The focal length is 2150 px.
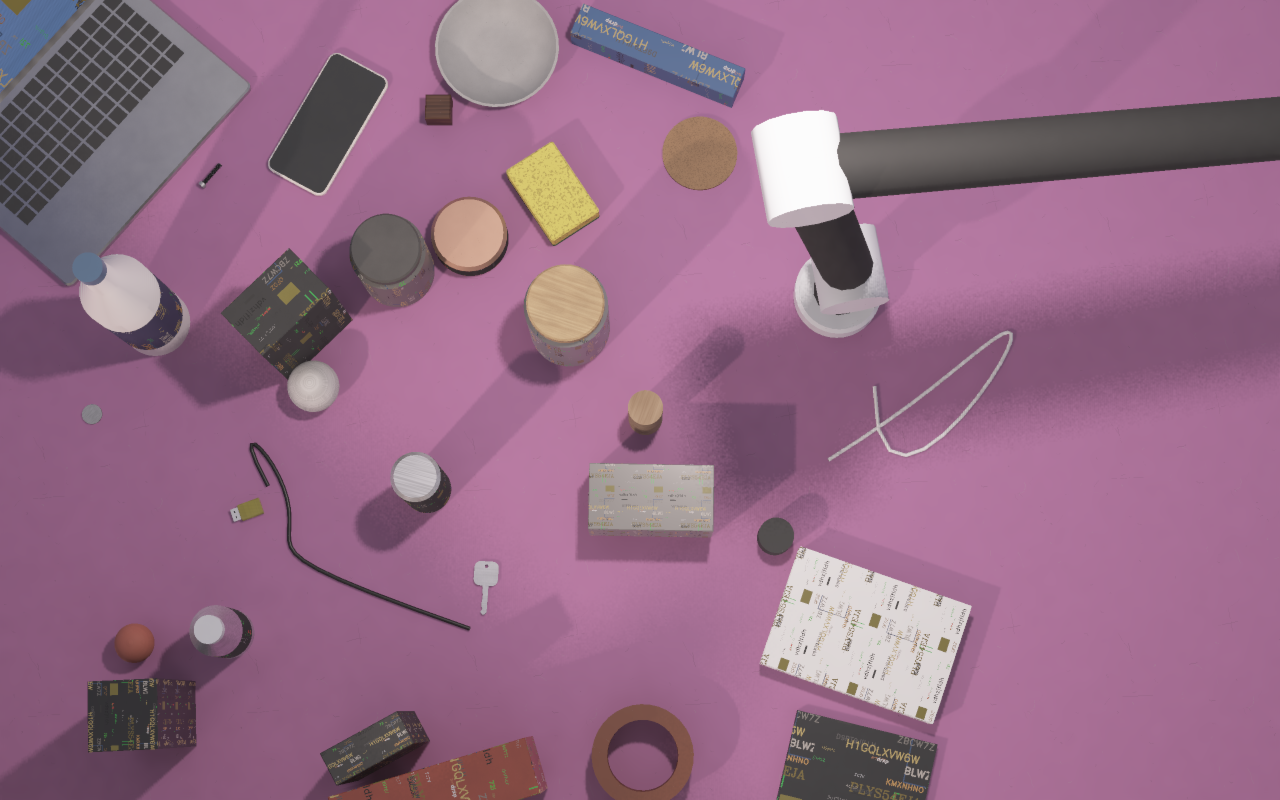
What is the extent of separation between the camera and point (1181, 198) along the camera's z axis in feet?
7.957

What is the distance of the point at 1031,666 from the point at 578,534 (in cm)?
51.7

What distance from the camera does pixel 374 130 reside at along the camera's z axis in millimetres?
2439

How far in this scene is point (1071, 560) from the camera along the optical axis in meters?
2.366

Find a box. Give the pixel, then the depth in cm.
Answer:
[287,314], 223.3 cm

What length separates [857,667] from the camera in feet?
7.619

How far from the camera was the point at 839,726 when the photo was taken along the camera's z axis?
233.1 centimetres

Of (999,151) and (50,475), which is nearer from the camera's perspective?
(999,151)

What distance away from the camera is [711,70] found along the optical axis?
7.888 ft

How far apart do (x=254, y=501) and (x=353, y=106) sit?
0.461m

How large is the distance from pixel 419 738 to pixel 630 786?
0.245 meters

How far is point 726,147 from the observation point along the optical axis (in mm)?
2431

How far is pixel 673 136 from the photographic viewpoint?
243.3cm

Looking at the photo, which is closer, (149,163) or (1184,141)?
(1184,141)

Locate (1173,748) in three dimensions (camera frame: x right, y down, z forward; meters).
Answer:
(0.581, 0.379, 2.337)

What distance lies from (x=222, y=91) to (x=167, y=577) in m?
0.551

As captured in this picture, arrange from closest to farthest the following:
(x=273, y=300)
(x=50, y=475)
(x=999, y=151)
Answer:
(x=999, y=151) < (x=273, y=300) < (x=50, y=475)

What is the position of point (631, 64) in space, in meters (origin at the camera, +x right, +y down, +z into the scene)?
(-0.010, -0.381, 2.435)
